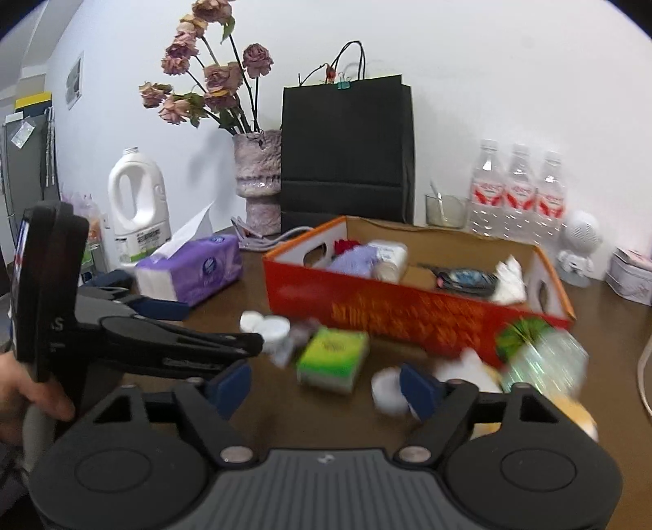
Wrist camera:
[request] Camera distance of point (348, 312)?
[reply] 0.309 m.
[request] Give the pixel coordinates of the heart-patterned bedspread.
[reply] No heart-patterned bedspread in view.
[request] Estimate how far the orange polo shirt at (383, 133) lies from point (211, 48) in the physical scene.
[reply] Not in this picture.
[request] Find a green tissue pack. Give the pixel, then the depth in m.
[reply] (332, 359), 0.258 m
